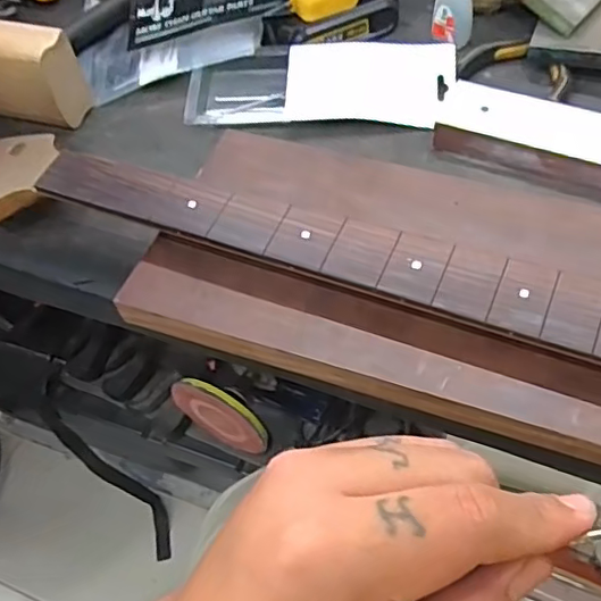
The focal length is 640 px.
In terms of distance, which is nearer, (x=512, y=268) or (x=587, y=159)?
(x=512, y=268)

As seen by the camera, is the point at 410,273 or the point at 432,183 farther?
the point at 432,183

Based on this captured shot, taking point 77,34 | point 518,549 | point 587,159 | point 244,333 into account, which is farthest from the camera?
point 77,34

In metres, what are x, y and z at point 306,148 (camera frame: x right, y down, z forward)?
(0.006, -0.111, 0.495)

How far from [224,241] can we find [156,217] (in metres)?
0.050

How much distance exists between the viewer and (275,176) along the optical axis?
46.2 centimetres

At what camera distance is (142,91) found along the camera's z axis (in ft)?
1.955

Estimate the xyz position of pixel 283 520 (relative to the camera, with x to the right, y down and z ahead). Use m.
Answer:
(-0.004, 0.057, 0.160)

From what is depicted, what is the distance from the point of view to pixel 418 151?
1.669 feet

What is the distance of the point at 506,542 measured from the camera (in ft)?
0.520

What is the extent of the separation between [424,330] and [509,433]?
79mm

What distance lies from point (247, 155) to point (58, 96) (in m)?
0.164

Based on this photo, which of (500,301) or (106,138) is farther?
(106,138)

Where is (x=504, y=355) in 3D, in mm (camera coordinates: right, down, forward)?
(120, 33, 366)

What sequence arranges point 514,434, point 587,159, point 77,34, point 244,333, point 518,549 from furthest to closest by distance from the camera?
point 77,34
point 587,159
point 244,333
point 514,434
point 518,549

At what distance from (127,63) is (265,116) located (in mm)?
144

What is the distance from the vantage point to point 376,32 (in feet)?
1.933

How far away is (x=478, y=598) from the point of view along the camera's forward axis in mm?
163

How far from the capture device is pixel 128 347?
2.784 ft

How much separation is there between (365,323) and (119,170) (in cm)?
20.2

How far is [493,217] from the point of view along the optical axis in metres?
0.423

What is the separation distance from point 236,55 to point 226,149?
0.104 meters

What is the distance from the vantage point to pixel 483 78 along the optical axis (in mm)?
548
